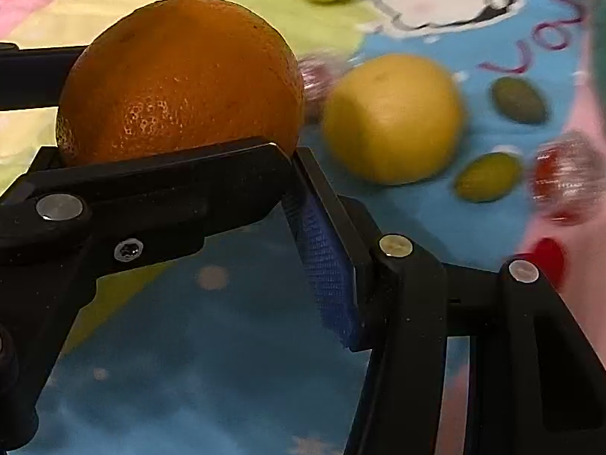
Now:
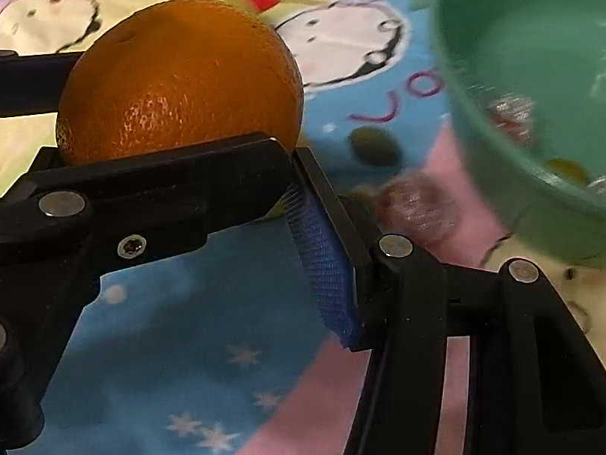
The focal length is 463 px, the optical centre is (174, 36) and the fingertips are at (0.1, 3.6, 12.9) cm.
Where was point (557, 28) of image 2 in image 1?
out of view
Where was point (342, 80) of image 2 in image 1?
[464, 24]
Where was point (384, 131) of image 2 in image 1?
[524, 84]
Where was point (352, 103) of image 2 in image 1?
[480, 50]
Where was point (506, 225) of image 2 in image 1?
out of view
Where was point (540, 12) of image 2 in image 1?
out of view
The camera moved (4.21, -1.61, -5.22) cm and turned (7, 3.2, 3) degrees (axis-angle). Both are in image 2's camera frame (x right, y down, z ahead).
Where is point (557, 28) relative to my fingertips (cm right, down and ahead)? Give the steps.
Match in image 1: out of view, so can't triangulate
Depth by eye: about 21.8 cm
Right of the camera: about 24.2 cm
Down from the camera: about -0.5 cm
Offset = (right, down, depth) - fingertips = (24.2, -0.5, 21.8) - (0.1, 3.6, 12.9) = (24.1, -4.1, 8.9) cm
If I closed now, would that point be between the fingertips? no
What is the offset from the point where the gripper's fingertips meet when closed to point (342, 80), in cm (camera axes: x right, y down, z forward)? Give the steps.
Match in image 1: (464, 24)
Lens distortion: too large to triangulate
Depth by eye: about 28.2 cm
Right of the camera: about 10.7 cm
Down from the camera: about 2.8 cm
Offset = (right, down, depth) - fingertips = (10.7, 2.8, 28.2) - (0.1, 3.6, 12.9) = (10.6, -0.8, 15.3) cm
If I closed now, would that point be between the fingertips? no
